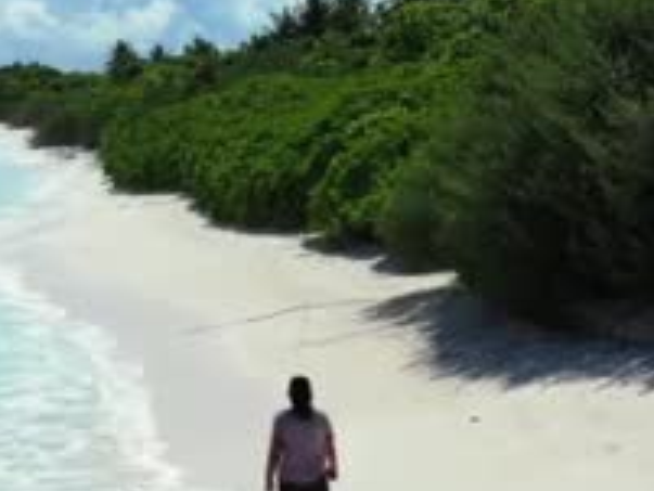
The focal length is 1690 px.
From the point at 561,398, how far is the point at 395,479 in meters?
2.29

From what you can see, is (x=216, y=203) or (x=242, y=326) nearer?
(x=242, y=326)

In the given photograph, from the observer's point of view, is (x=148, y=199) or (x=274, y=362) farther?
(x=148, y=199)

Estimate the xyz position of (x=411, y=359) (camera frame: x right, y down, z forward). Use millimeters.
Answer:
(834, 1138, 17115)

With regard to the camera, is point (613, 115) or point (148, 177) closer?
point (613, 115)

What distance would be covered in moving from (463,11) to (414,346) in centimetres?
3066

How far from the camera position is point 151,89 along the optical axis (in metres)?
71.0

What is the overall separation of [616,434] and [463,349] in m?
4.02

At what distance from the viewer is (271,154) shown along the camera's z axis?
31.9 meters

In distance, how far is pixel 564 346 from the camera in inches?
637

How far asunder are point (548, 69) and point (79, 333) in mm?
7246

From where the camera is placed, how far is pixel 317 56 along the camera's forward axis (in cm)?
5472

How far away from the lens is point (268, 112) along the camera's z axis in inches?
1553

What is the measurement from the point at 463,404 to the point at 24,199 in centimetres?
3417

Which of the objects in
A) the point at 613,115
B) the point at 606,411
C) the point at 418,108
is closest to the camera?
the point at 606,411

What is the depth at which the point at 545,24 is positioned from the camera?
18.7 meters

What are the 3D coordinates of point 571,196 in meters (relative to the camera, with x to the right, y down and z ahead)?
(2.35, -0.48, 16.72)

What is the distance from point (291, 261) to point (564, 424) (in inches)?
512

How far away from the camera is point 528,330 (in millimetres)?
17076

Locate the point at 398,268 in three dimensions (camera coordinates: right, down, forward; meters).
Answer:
(0.96, 0.31, 23.30)

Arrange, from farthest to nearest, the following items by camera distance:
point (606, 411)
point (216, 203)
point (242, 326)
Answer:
point (216, 203) → point (242, 326) → point (606, 411)

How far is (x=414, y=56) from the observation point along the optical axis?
45003 mm

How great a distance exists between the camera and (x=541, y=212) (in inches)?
670
